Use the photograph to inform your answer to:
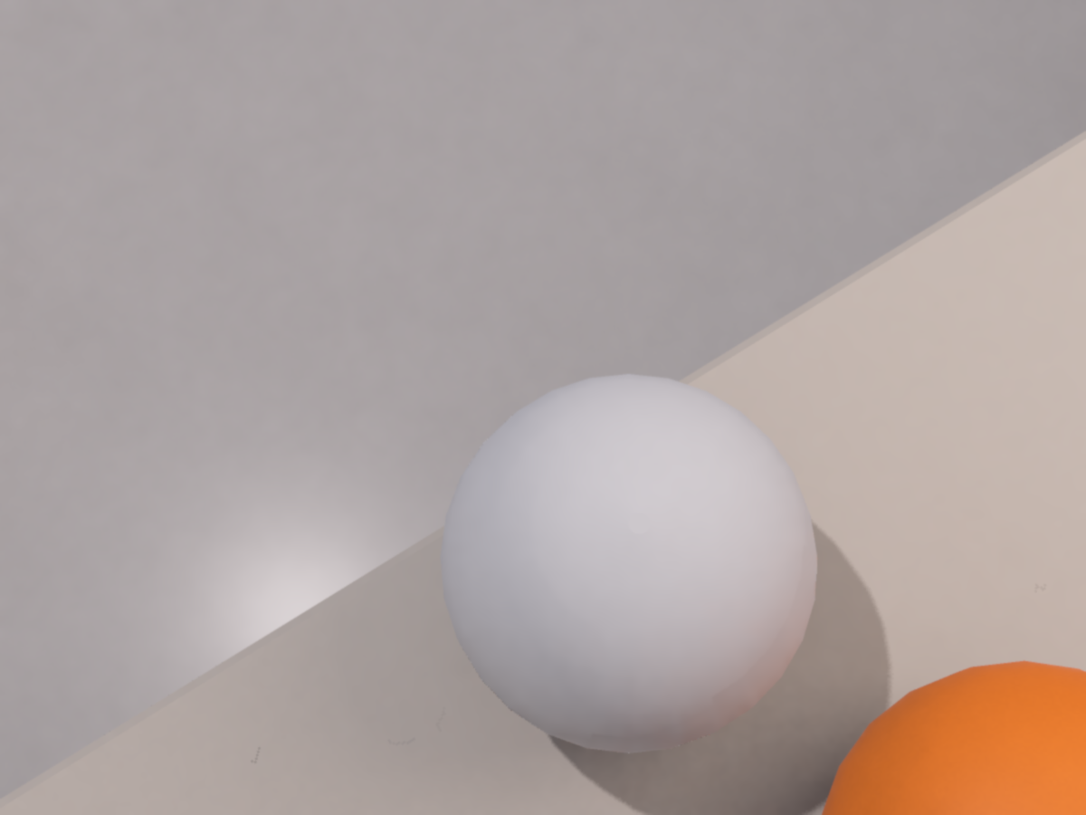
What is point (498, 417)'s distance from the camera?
1.080 metres

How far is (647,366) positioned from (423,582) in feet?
2.680

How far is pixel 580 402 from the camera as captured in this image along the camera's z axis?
0.237 metres

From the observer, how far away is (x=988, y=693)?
0.228 m

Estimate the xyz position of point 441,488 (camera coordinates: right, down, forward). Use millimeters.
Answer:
(-77, 61, 1065)

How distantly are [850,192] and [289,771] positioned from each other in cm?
94.1

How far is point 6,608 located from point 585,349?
0.475m

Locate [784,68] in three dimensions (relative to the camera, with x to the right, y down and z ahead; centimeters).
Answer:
(20.0, -28.1, 116.4)

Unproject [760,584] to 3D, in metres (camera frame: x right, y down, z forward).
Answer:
(0.035, 0.028, 0.225)

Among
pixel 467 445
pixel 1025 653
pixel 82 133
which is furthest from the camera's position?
pixel 82 133

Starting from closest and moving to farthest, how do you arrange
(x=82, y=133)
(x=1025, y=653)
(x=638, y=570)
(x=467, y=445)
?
(x=638, y=570) < (x=1025, y=653) < (x=467, y=445) < (x=82, y=133)

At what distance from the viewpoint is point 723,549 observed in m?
0.221

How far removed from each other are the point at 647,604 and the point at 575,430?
0.031m

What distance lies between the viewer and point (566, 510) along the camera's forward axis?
0.729ft

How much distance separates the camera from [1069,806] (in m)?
0.209

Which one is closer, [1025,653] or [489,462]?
[489,462]

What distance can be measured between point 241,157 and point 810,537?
976mm

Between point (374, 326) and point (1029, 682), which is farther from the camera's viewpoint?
point (374, 326)

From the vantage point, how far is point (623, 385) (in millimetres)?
240

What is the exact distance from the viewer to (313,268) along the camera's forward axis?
1.116 m

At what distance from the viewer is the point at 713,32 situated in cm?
117.4

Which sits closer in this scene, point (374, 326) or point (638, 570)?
point (638, 570)
